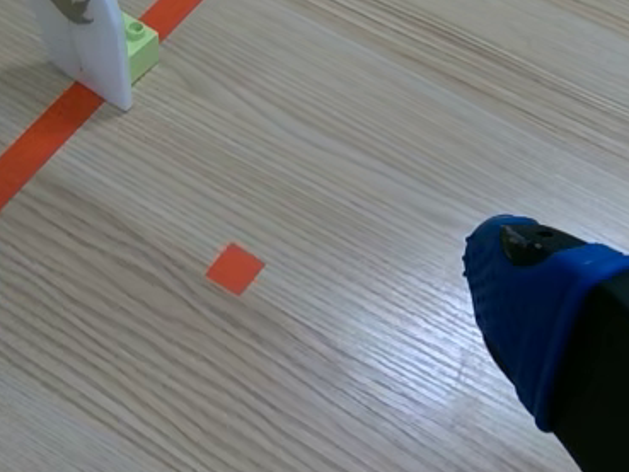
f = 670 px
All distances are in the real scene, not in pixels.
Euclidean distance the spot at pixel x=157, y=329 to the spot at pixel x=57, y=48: 0.15 m
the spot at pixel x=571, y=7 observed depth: 0.40 m
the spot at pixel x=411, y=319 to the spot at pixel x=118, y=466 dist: 0.14 m
